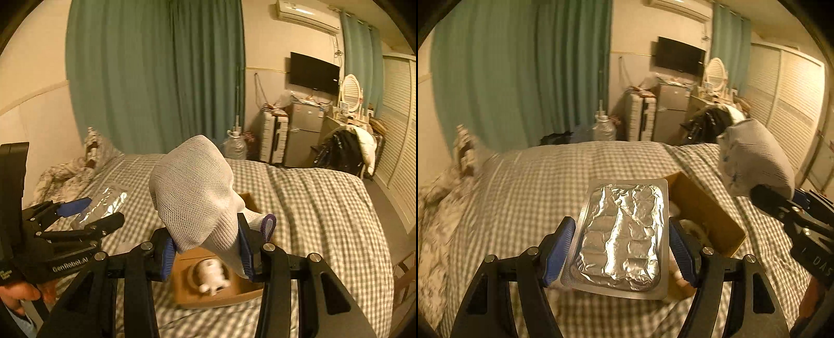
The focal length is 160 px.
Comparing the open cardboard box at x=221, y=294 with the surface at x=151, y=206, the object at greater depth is the surface at x=151, y=206.
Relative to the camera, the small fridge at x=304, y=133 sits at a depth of 5.0 ft.
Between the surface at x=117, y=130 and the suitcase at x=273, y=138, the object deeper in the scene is the suitcase at x=273, y=138.
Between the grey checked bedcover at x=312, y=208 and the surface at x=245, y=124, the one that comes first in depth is the grey checked bedcover at x=312, y=208.
